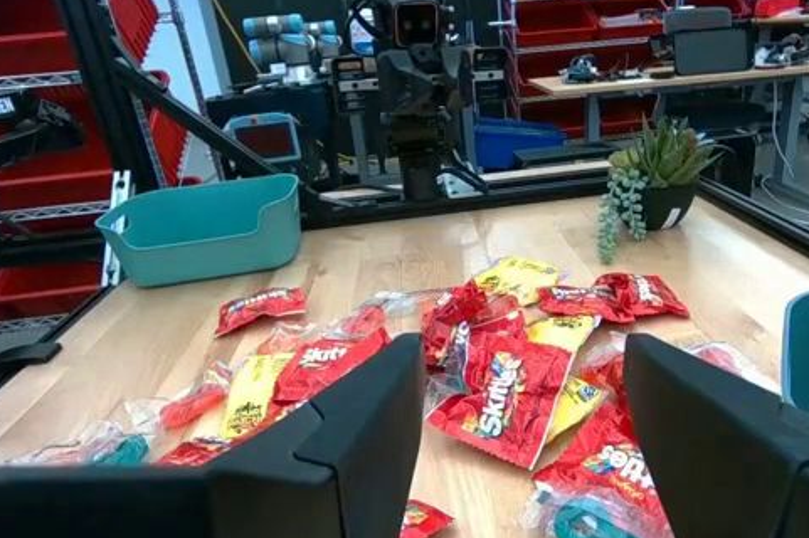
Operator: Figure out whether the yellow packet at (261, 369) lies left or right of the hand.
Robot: left
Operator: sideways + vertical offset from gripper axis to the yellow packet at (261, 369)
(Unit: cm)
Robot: 16.7 cm left and 15.7 cm down
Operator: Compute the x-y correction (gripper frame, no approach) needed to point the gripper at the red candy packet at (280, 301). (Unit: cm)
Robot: 19.6 cm left and 16.1 cm down
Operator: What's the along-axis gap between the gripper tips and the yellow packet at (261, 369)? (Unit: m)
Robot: about 0.245 m
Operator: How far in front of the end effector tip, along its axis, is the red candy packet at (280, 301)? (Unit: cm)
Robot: about 36.9 cm
